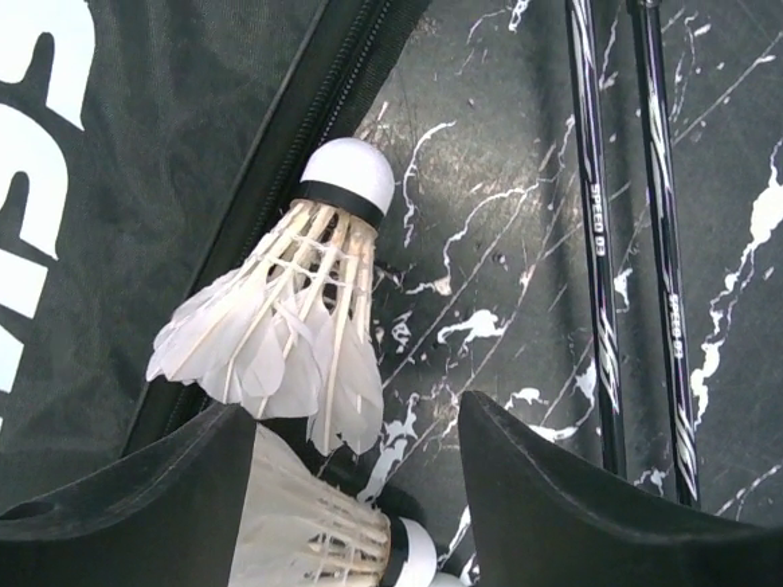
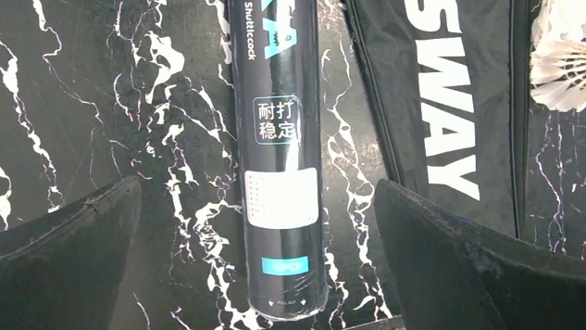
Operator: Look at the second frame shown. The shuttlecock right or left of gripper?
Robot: right
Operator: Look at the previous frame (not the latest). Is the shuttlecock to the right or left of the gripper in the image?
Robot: left
